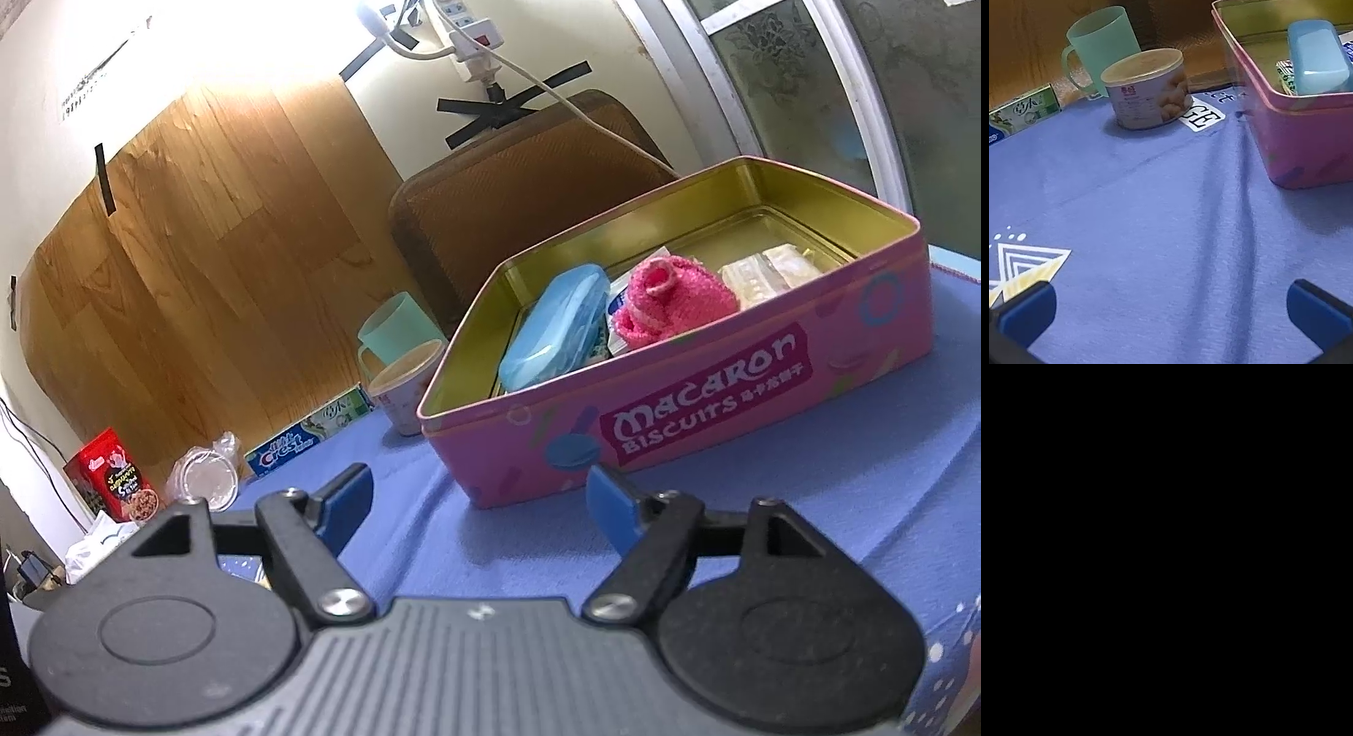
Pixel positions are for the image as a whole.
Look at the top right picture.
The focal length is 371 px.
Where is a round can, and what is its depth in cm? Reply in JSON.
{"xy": [1148, 88], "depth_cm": 33.0}
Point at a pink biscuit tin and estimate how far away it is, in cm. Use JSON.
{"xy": [1331, 140], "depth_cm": 21.7}
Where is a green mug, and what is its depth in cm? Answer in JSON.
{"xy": [1102, 48], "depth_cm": 41.1}
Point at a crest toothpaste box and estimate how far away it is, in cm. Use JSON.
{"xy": [992, 136], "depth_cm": 43.4}
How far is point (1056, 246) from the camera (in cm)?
25.3
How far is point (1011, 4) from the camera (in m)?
0.423
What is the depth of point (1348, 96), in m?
0.197
